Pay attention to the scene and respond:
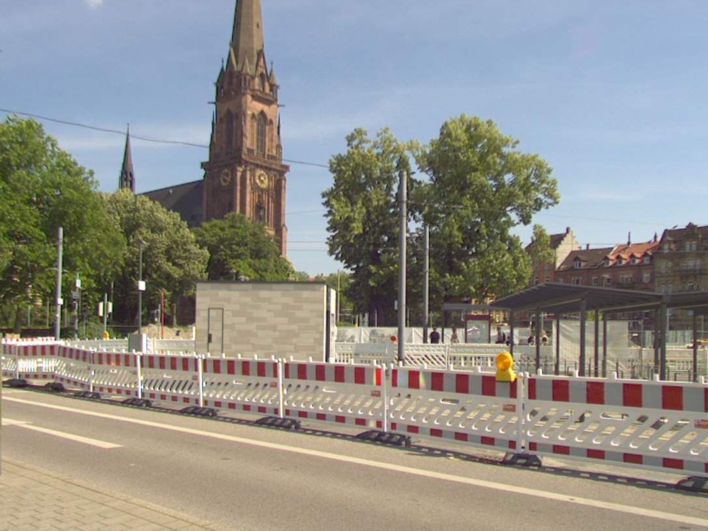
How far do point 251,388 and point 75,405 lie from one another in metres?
5.41

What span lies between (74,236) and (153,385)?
47.0m

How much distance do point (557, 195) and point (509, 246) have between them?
582 centimetres

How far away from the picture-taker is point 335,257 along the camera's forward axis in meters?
59.9

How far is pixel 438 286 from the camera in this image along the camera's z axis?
54809 mm

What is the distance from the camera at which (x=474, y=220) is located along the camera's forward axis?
186 ft

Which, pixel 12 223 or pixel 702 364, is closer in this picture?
pixel 702 364

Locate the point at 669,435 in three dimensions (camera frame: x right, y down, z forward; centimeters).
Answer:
(478, 251, 983)

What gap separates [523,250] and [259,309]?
4450 cm

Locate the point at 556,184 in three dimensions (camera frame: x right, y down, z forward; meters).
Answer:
(17.27, -6.63, 56.36)

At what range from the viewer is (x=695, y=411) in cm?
679

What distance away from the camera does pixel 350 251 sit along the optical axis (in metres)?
58.0

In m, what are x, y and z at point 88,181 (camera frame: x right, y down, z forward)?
(-25.65, -7.82, 62.48)

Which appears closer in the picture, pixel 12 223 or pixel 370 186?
pixel 12 223

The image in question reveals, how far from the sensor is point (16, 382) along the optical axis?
2103cm

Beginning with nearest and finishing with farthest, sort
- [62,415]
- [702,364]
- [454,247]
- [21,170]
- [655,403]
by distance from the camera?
[655,403], [62,415], [702,364], [454,247], [21,170]

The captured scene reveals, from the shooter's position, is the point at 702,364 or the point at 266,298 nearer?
the point at 266,298

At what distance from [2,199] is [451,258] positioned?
1564 inches

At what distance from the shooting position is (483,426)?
10645 millimetres

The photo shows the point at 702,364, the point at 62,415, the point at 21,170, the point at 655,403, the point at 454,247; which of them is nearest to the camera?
the point at 655,403

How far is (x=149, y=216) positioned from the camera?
227 ft

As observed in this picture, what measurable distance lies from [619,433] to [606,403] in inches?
125

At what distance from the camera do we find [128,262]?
70488 mm
